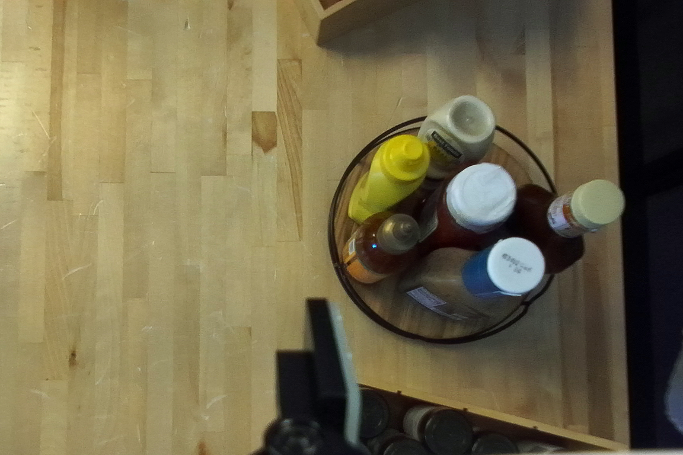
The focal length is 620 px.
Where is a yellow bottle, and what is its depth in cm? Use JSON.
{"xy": [399, 163], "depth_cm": 52.2}
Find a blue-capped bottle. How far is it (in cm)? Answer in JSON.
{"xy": [467, 285], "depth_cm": 51.0}
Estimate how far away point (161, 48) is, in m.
0.703
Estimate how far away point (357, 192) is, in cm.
62.7
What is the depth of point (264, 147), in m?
0.695
